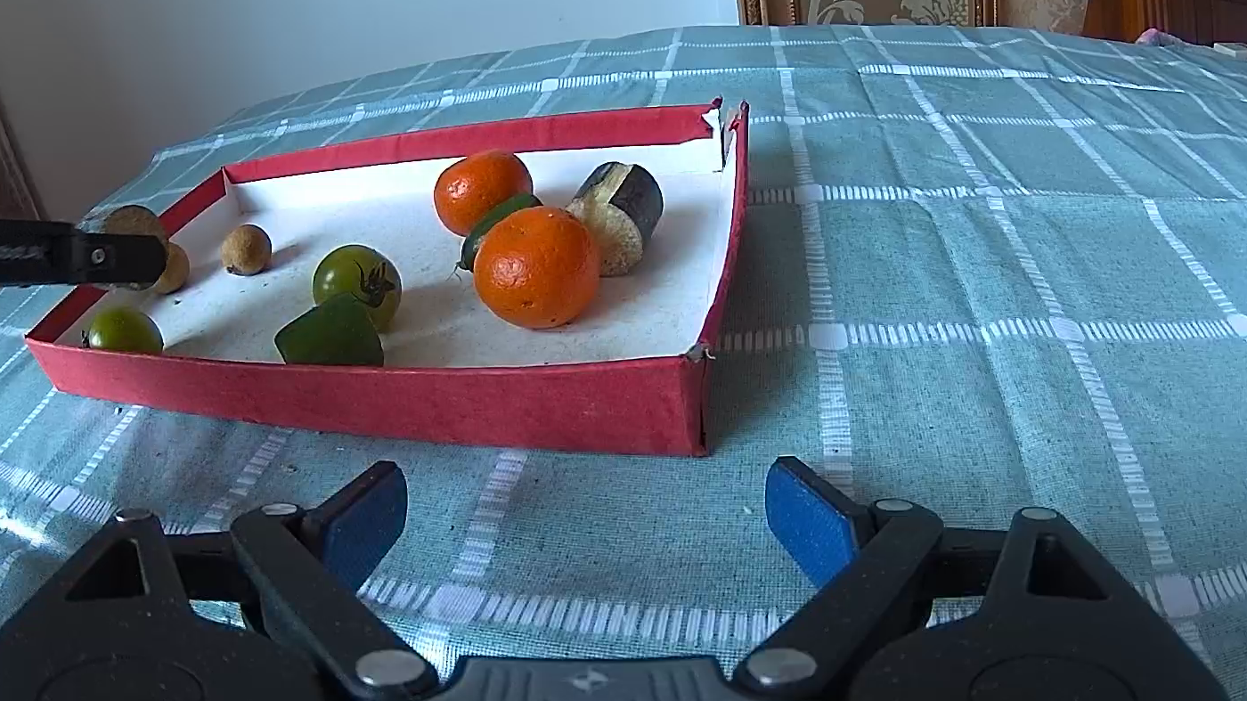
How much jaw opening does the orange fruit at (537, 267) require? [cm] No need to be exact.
4 centimetres
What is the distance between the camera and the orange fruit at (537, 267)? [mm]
217 millimetres
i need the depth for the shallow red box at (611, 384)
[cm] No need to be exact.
16 centimetres
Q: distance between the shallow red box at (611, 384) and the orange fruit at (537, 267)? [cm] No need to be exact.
7 centimetres
